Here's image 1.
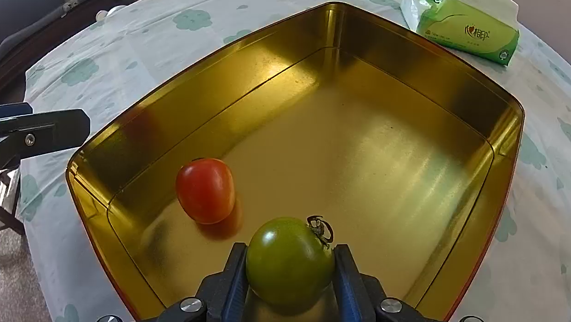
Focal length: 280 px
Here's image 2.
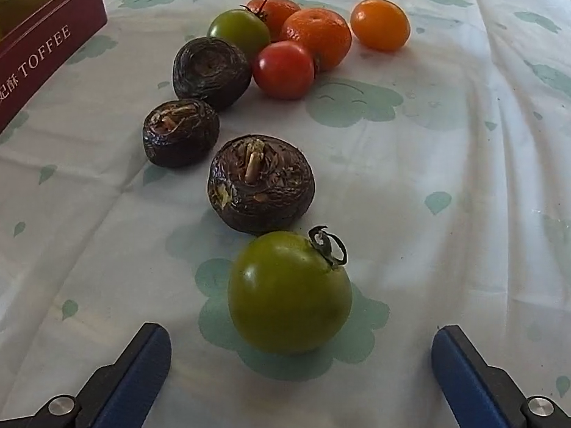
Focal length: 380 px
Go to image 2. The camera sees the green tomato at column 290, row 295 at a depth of 96 millimetres.
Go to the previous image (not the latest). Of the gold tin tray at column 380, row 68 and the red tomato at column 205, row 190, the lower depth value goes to the red tomato.
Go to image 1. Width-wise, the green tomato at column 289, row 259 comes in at 34 millimetres.
